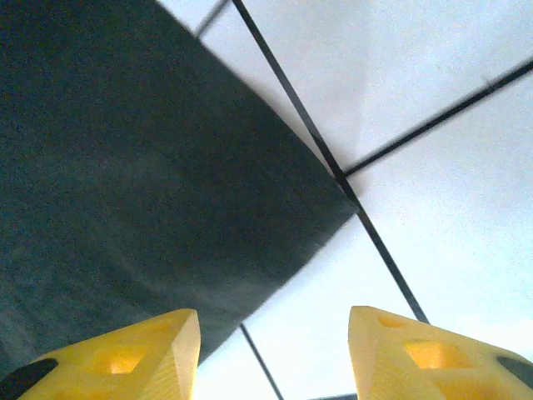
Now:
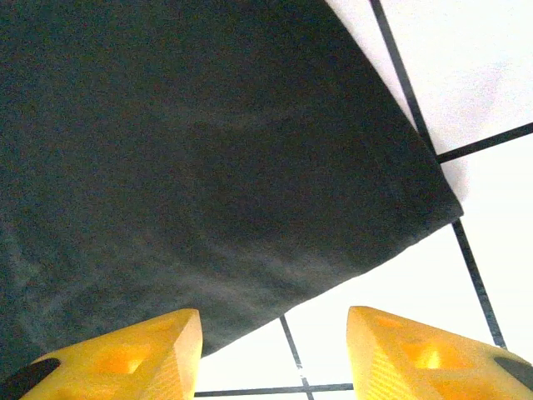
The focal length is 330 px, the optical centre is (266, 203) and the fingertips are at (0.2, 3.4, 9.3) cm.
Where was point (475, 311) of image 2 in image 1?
[402, 305]
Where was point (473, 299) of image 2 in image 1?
[396, 293]
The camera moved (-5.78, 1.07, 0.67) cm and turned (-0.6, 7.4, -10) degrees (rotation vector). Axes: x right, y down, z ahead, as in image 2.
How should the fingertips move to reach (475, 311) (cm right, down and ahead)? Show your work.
Same point in image 1: (402, 305)
Lens distortion: small
With the camera's turn undone = (402, 305) rotated by (0.6, -7.4, 10) degrees = (336, 315)
Parallax in x = 336 - 475 = -139 px
Pixels from centre = 336 - 266 = 70 px
Depth = (focal length * move right - pixels from centre * move ahead) / parallax = (330 * (-5.78) - 70 * 0.67) / (-139) = (-1907.4 - 46.9) / (-139) = -1954.3 / (-139) = 14.1 cm
Right of the camera ~ 9.1 cm
Down from the camera ~ 4.7 cm
From the fingertips = (right, down, depth) - fingertips = (9.1, 4.7, 14.1) - (0.2, 3.4, 9.3) = (8.9, 1.3, 4.8) cm
Is that point where the fingertips would close? no
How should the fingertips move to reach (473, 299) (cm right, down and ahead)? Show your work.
Same point in image 1: (396, 293)
Lens distortion: small
With the camera's turn undone = (396, 293) rotated by (0.6, -7.4, 10) degrees = (333, 303)
Parallax in x = 333 - 473 = -140 px
Pixels from centre = 333 - 266 = 67 px
Depth = (focal length * move right - pixels from centre * move ahead) / parallax = (330 * (-5.78) - 67 * 0.67) / (-140) = (-1907.4 - 44.89) / (-140) = -1952.29 / (-140) = 13.9 cm
Right of the camera = (x - centre x) * depth / focal length = (473 - 266) * 13.9 / 330 = 8.7 cm
Down from the camera = (y - centre y) * depth / focal length = (299 - 203) * 13.9 / 330 = 4.0 cm
From the fingertips = (right, down, depth) - fingertips = (8.7, 4.0, 13.9) - (0.2, 3.4, 9.3) = (8.5, 0.6, 4.6) cm
Is that point where the fingertips would close? no
